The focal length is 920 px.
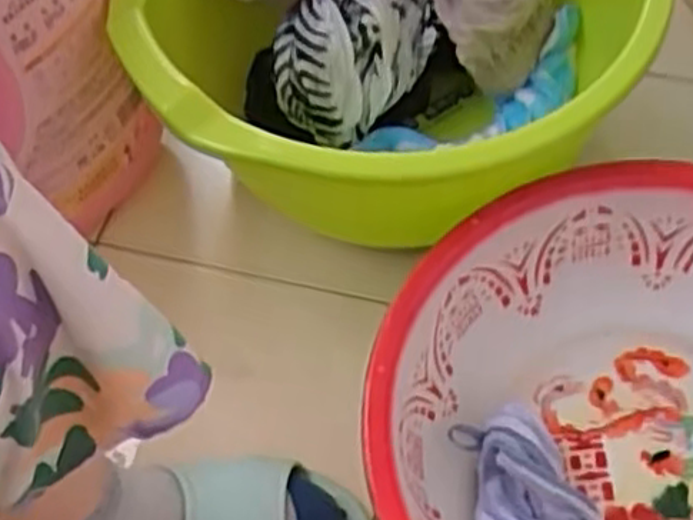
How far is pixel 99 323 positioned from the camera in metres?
0.364

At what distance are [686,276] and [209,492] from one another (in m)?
0.387

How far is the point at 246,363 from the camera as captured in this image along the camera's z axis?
2.397 feet

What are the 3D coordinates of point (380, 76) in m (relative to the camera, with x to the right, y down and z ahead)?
(0.029, -0.150, 0.762)

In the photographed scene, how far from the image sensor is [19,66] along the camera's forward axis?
0.650 m

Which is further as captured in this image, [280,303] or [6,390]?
[280,303]

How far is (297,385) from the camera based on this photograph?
0.716 metres

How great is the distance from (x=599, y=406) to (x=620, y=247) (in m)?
0.120

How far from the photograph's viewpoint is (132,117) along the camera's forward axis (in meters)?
0.770

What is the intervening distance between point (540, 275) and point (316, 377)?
18.9cm

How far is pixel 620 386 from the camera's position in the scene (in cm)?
68.2

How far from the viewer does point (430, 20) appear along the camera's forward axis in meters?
0.778

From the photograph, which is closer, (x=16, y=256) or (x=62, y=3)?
(x=16, y=256)

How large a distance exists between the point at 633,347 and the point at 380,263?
8.41 inches

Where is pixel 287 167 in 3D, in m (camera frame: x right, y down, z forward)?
(-0.038, -0.060, 0.610)

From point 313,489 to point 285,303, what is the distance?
0.174m

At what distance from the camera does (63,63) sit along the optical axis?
688mm

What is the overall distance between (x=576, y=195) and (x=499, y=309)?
0.332 ft

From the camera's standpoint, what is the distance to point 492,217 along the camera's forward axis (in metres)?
0.639

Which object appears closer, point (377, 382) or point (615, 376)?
point (377, 382)

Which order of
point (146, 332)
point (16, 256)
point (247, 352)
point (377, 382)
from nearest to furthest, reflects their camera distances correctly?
point (16, 256) < point (146, 332) < point (377, 382) < point (247, 352)

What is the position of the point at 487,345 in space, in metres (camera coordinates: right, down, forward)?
(0.106, 0.064, 0.686)

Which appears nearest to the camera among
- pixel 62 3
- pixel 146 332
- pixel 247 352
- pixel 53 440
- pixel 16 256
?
pixel 16 256
